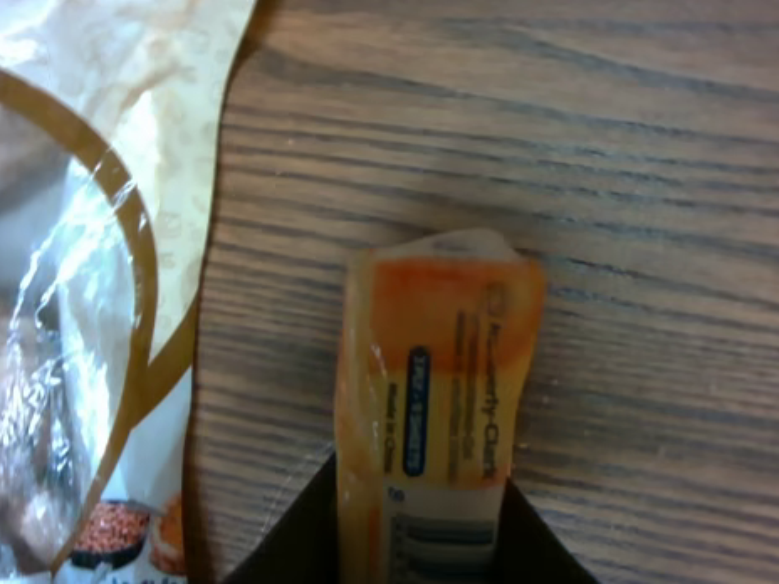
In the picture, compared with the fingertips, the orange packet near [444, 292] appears higher.
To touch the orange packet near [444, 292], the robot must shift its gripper 3 mm right, 42 mm up and 12 mm back.
